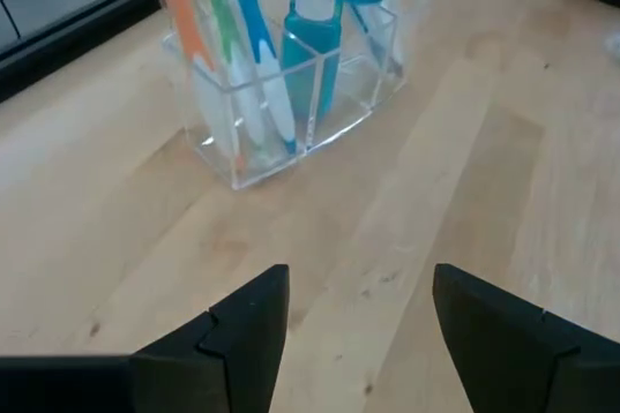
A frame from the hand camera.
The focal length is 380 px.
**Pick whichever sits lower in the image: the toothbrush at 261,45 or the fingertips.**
The fingertips.

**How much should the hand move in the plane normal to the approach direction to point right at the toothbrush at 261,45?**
Left 46 millimetres, up 71 millimetres.

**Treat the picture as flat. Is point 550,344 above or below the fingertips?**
Below.

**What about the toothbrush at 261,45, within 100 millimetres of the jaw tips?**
No.

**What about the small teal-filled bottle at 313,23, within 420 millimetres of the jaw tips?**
Yes.

